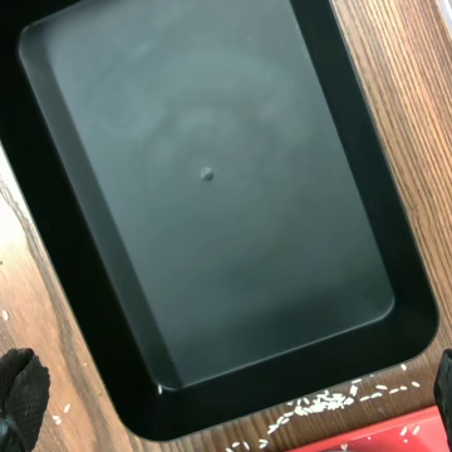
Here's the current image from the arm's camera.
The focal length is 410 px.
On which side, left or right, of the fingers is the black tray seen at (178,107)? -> Left
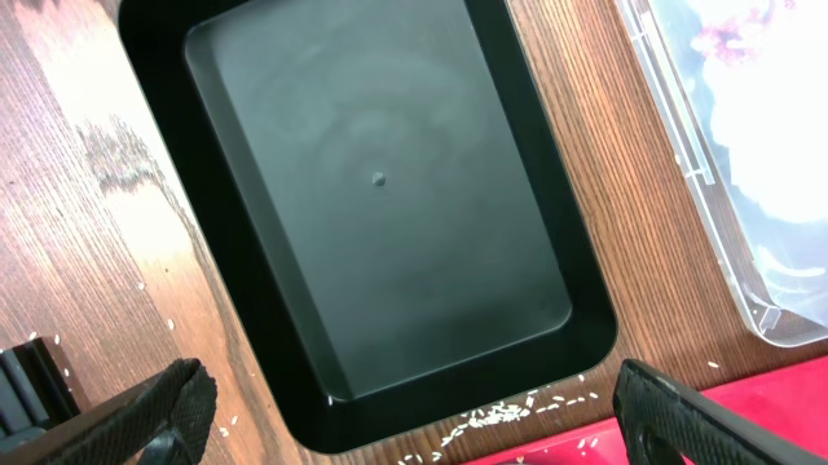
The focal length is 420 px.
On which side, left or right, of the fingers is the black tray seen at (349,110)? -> Left
